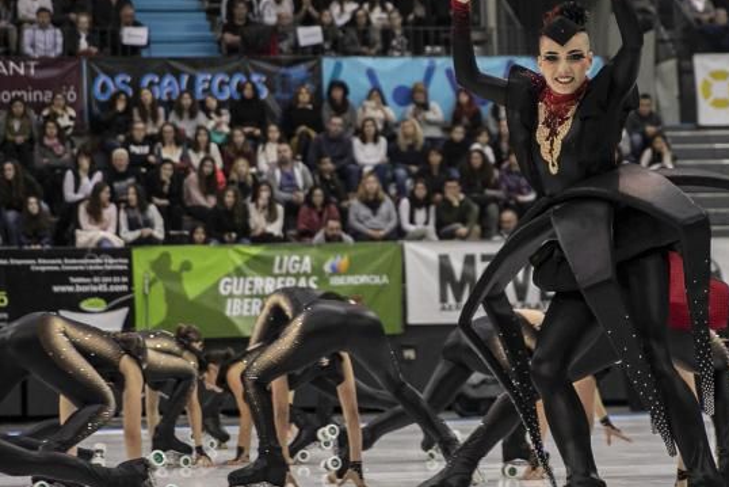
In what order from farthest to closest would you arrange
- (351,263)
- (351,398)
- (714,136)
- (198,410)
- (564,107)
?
1. (714,136)
2. (351,263)
3. (198,410)
4. (351,398)
5. (564,107)

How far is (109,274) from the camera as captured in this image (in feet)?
57.7

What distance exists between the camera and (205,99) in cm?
1990

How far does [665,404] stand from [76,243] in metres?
12.4

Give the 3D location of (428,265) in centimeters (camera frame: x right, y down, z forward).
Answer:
(71, 24, 1818)

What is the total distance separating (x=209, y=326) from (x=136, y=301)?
32.7 inches

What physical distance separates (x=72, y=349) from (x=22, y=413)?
7521 mm

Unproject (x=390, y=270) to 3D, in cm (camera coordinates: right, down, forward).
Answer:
(29, 30, 1813)

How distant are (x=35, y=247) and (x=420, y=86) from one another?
5501 millimetres

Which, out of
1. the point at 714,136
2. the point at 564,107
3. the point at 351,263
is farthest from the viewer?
the point at 714,136

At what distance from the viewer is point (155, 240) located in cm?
1804

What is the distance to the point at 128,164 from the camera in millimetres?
18844

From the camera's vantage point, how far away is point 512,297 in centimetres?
1861

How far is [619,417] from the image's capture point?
1744 cm

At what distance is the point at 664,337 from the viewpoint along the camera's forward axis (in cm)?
642

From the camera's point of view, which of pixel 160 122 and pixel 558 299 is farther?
pixel 160 122

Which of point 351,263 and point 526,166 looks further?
point 351,263

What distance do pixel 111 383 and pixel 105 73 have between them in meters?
9.58

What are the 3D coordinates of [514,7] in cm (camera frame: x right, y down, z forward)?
(226, -357, 2482)

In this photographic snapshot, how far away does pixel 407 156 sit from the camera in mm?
19813

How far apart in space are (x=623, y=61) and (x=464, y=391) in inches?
429

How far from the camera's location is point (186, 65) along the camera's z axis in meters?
20.0
